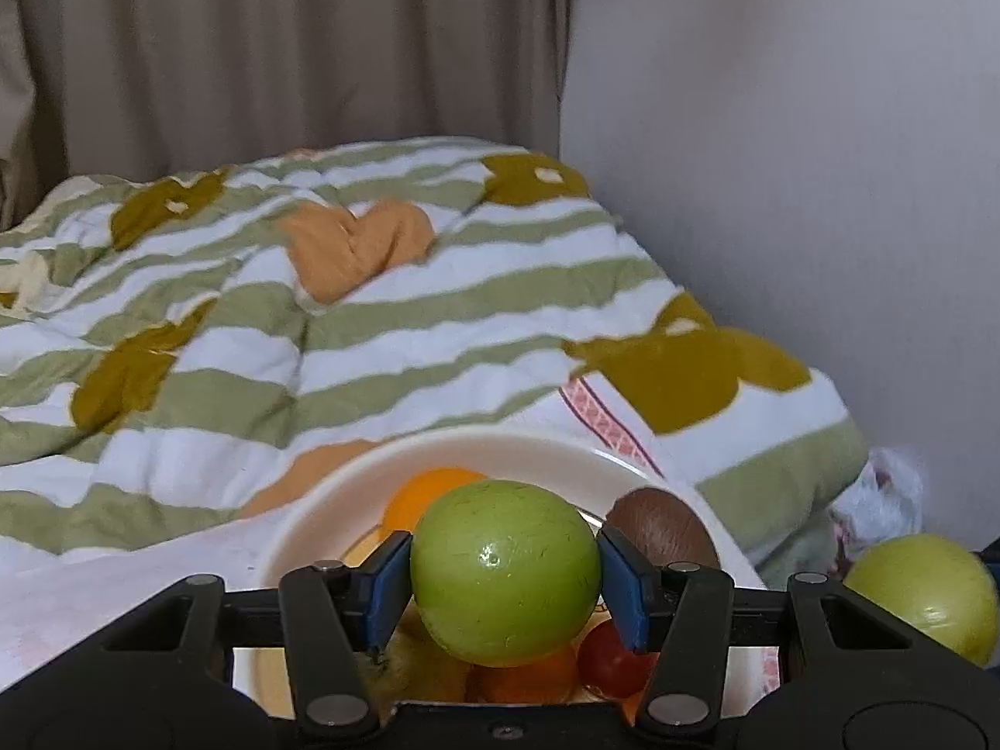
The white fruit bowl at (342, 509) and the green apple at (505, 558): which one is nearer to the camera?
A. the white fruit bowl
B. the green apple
B.
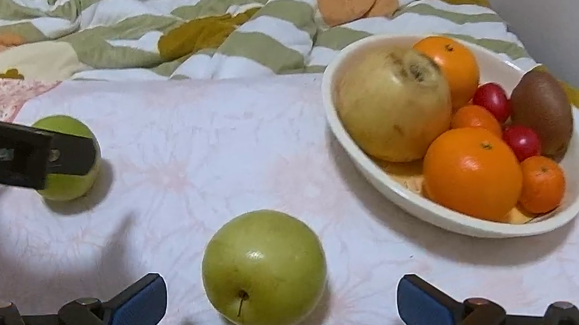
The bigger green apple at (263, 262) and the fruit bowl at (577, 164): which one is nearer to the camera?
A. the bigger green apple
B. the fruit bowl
A.
